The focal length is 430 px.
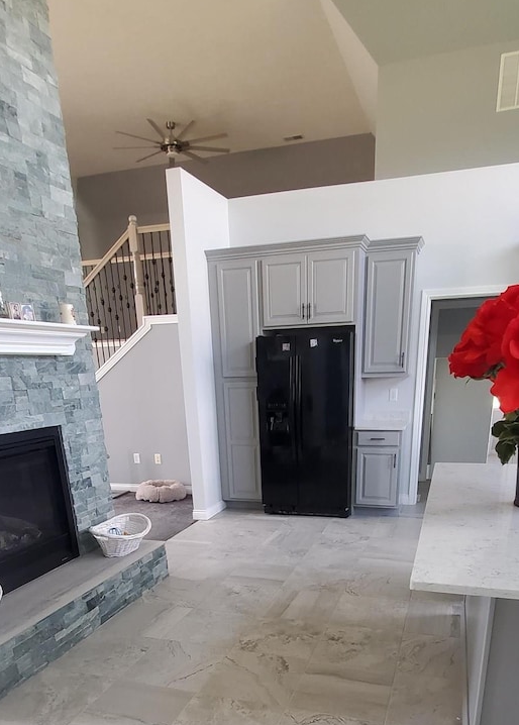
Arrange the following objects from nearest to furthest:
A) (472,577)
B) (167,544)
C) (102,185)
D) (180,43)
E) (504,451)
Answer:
(472,577) < (504,451) < (167,544) < (180,43) < (102,185)

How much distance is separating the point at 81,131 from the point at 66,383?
17.6ft

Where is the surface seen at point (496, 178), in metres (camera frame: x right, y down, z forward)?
(1.98, -1.54, 3.51)

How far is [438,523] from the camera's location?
46.5 inches

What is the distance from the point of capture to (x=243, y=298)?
3.89m

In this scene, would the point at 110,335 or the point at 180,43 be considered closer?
the point at 180,43

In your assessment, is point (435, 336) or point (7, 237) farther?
point (435, 336)

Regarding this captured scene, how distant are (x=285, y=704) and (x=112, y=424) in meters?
3.63

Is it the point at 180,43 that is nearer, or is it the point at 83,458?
the point at 83,458

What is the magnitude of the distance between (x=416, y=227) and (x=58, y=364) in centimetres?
314

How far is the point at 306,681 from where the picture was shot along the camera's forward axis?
6.34 ft

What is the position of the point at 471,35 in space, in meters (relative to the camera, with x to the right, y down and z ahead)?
(2.02, -3.12, 4.00)

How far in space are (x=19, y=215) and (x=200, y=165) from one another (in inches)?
232

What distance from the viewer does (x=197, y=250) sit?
3.81m

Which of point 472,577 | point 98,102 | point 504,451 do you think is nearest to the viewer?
point 472,577

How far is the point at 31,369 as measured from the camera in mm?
2417

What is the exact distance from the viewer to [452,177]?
364 centimetres

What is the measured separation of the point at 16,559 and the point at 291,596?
1.56m

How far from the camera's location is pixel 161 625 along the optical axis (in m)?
2.39

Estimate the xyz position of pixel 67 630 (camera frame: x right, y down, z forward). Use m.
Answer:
(-0.97, 1.35, 2.18)

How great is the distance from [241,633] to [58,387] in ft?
5.67

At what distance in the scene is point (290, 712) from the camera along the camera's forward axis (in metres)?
1.77

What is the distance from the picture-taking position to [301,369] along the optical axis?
3.66 m
